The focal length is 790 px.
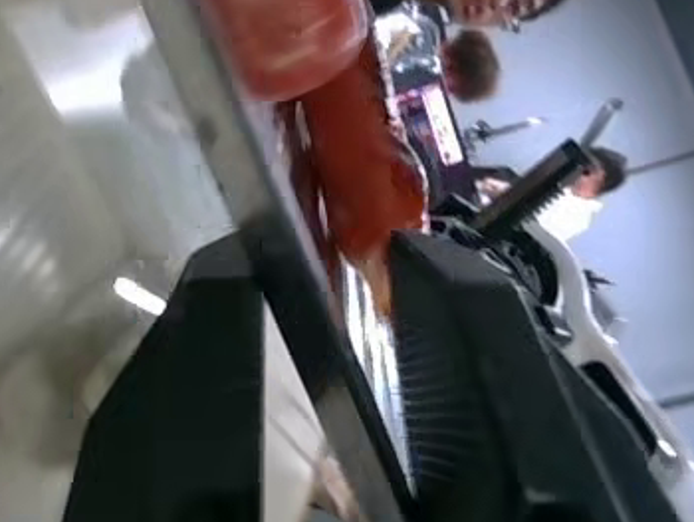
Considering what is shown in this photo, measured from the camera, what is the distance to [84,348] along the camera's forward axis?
0.712 feet

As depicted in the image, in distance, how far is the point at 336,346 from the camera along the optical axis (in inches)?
3.20

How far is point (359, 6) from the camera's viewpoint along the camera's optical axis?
104 mm

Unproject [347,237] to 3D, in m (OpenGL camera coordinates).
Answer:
(0.000, 0.004, -0.122)

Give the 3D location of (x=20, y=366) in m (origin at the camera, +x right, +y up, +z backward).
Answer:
(-0.081, -0.026, -0.189)

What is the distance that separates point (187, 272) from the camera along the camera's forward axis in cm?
7.9

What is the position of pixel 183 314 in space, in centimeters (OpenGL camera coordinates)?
(-1.6, -0.5, -7.4)

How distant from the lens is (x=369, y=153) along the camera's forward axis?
123mm

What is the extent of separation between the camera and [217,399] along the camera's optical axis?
0.068 metres

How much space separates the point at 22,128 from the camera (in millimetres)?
208

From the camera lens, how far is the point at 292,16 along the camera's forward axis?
91mm

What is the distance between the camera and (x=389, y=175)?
0.123 meters
